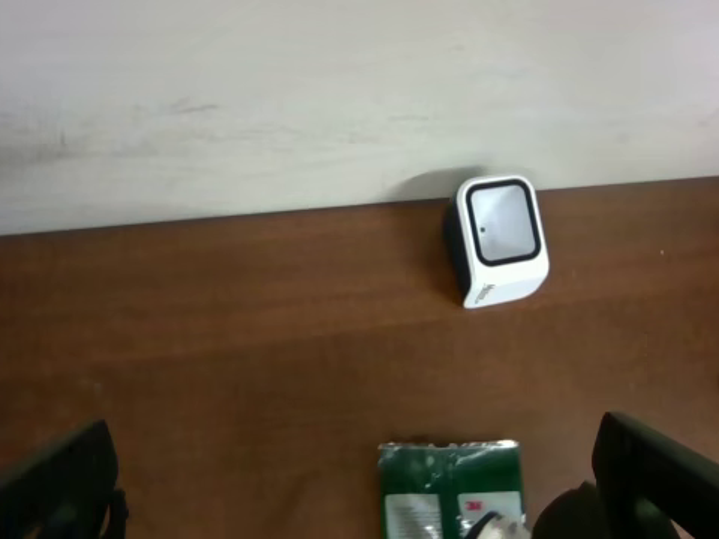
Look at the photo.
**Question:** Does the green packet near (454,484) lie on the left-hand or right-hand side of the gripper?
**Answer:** right

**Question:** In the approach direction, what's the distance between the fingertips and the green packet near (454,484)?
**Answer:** 25.4 cm in the pointing direction.

